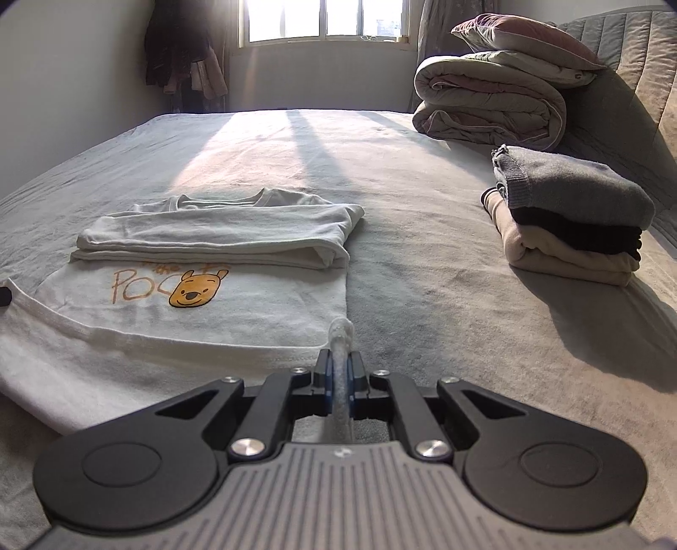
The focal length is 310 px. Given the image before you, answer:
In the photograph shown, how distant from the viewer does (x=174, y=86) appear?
6.262 feet

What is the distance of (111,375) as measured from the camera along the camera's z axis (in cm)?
16.2

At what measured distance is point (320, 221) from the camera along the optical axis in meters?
0.341

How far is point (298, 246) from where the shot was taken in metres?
0.284

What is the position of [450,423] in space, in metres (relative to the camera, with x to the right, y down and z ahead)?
(0.032, 0.041, 0.080)

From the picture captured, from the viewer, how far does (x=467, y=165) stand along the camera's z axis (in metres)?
0.596

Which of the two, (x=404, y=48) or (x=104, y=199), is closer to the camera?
(x=104, y=199)

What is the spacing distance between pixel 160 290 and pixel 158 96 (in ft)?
8.935

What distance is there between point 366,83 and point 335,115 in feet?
4.219

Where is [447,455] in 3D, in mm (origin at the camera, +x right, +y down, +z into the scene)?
(22, 37, 56)

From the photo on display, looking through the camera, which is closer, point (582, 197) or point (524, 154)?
point (582, 197)

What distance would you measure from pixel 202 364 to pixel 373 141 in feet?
2.350

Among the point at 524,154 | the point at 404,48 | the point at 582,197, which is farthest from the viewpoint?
the point at 404,48

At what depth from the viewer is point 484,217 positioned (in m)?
0.399

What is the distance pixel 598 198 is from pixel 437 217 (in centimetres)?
20.6

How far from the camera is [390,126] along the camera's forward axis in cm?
95.0

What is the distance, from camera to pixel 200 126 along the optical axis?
1.083 m

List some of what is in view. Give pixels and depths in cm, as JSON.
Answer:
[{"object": "white Pooh-print T-shirt", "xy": [262, 296], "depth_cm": 24.9}, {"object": "grey bedsheet", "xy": [423, 262], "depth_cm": 30.6}]
